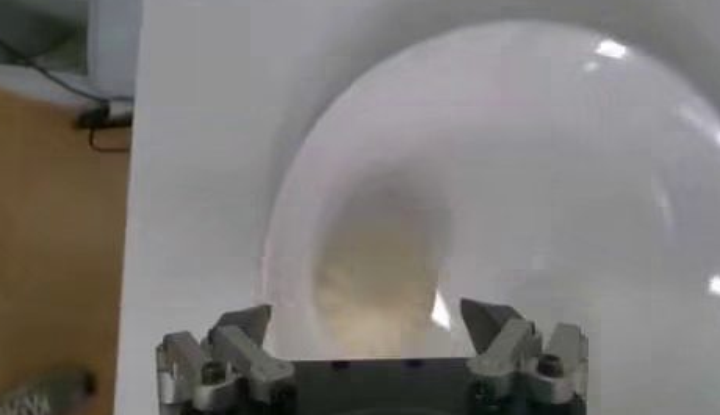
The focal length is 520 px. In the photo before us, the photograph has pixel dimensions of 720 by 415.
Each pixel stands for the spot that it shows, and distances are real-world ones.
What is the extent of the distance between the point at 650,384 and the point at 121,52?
875mm

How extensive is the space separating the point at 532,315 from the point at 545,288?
0.020m

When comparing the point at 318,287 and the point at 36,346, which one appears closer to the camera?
the point at 318,287

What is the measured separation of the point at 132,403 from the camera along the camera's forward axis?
0.355 meters

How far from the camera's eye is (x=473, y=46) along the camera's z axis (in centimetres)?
31.7

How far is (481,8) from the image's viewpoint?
340 mm

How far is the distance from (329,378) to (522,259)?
21.7cm

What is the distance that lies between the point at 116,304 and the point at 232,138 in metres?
0.945

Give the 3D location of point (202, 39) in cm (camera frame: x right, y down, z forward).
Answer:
(-10.6, -11.3, 34.4)

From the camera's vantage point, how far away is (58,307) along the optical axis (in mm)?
1135

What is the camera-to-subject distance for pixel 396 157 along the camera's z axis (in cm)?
33.5

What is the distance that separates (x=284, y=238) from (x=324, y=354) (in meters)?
0.084

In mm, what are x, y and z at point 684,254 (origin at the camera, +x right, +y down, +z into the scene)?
(212, 31, 337)

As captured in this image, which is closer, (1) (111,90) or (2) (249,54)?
(2) (249,54)

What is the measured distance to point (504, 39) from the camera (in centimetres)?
31.6

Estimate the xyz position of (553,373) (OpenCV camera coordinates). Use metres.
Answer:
(0.059, 0.051, 0.158)

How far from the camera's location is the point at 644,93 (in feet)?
1.050

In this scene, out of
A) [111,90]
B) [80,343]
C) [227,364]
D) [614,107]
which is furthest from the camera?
[80,343]

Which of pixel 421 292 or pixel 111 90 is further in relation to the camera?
pixel 111 90

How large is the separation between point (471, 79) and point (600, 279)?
15.8 cm

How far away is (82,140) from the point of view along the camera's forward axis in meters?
1.100

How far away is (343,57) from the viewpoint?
1.126 ft

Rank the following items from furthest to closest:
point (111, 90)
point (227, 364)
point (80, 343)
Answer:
point (80, 343)
point (111, 90)
point (227, 364)
